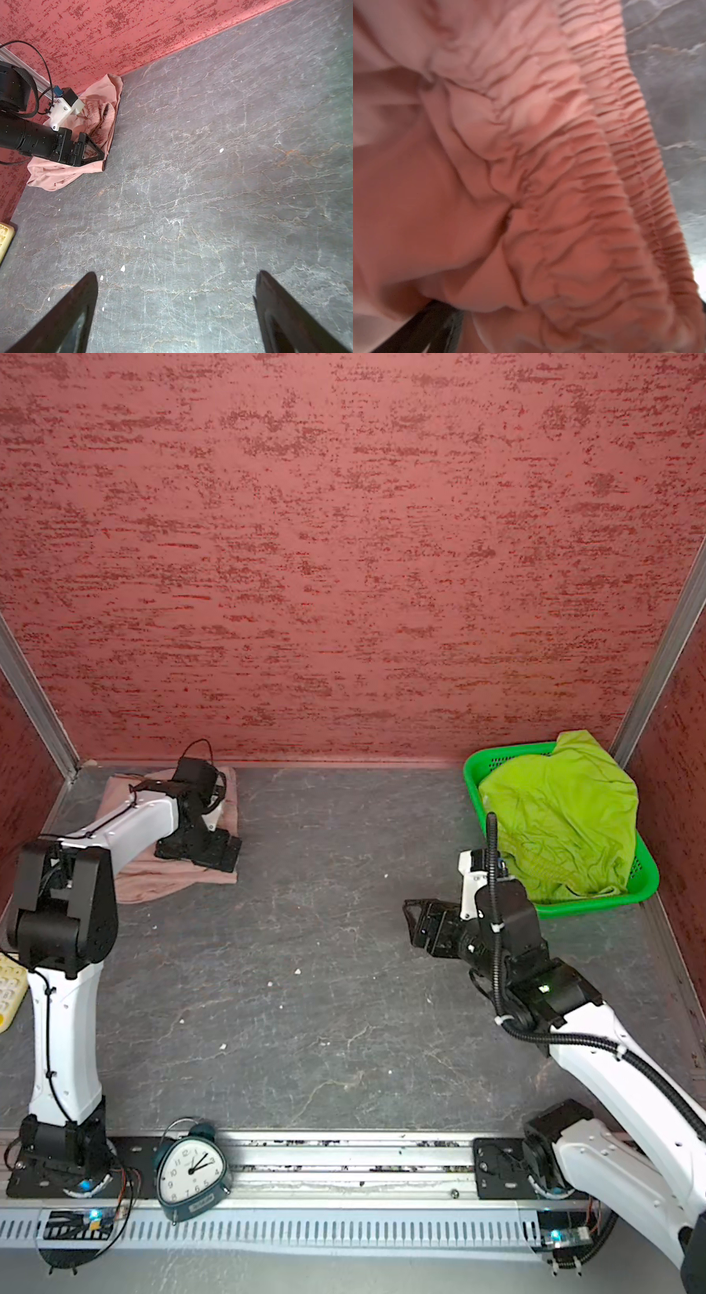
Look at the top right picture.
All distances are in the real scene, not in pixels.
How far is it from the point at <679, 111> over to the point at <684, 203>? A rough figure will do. approx. 40 mm
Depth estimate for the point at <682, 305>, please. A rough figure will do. approx. 62 mm
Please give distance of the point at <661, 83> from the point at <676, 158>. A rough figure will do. approx. 32 mm
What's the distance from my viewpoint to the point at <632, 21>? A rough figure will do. approx. 78 mm
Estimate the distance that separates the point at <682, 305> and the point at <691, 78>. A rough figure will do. approx. 85 mm
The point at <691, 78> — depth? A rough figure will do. approx. 74 mm
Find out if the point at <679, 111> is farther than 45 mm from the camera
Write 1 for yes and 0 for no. 1
